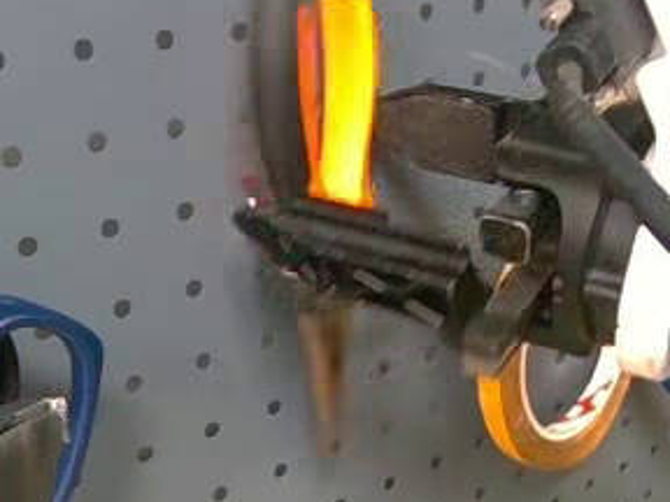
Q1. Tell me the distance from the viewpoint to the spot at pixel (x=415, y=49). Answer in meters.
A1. 0.308

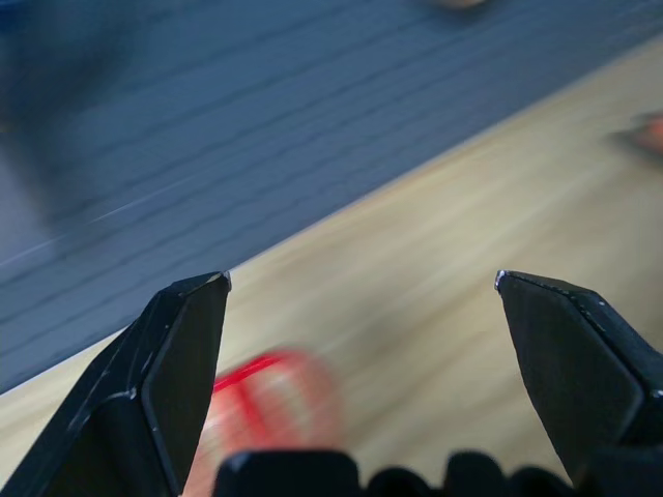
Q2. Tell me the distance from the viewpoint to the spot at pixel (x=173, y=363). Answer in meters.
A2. 0.070

